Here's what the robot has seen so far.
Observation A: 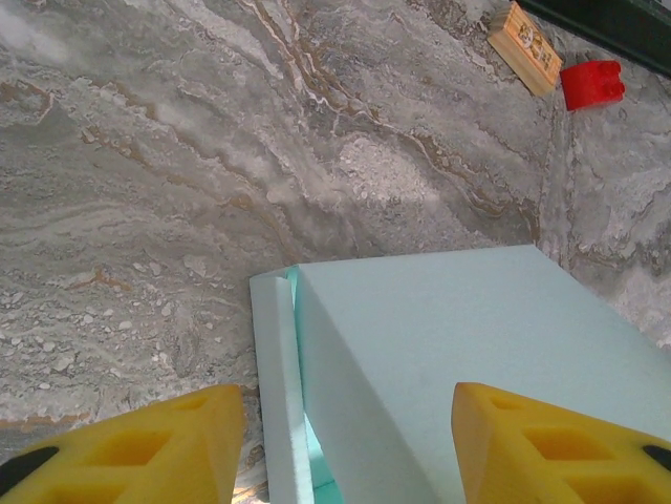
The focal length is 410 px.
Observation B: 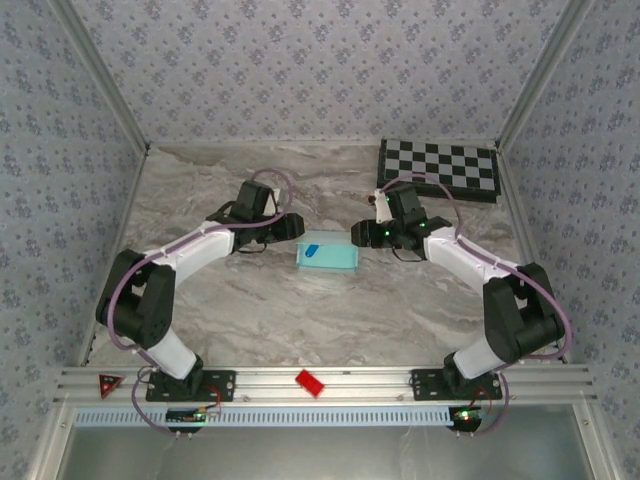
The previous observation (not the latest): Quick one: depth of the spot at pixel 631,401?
14.5 cm

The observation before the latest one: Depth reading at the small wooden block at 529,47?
27.8 cm

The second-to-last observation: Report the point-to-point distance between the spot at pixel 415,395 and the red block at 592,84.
30.8 cm

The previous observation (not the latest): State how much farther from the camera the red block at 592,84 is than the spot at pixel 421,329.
16.8 cm

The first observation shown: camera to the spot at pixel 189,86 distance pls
17.5 cm

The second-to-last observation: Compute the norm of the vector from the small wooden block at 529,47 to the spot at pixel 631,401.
23.6 cm

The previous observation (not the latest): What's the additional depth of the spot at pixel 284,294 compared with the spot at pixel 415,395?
3.1 cm

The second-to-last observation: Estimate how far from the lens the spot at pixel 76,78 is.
15.3 cm

